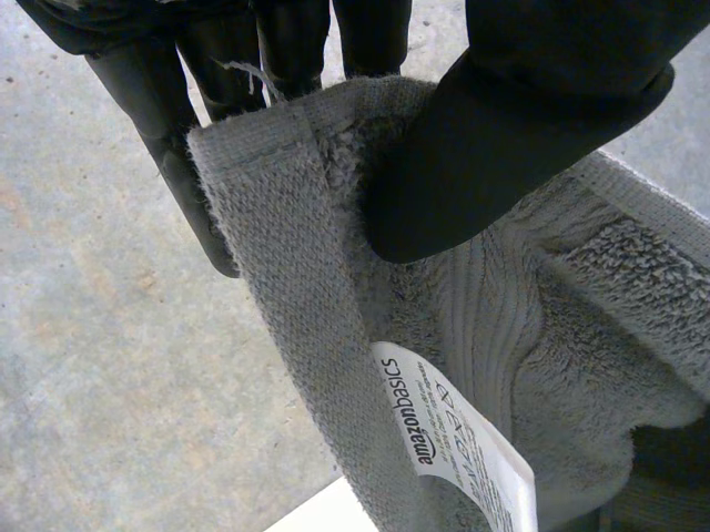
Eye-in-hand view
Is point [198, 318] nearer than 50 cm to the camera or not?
No.

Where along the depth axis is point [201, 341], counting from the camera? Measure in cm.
64.8 cm.

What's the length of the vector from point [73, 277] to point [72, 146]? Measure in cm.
18.5 cm.

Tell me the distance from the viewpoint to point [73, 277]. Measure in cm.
60.7 cm.

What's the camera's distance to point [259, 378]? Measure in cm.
66.6 cm.

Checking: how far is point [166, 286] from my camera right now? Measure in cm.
63.9 cm.

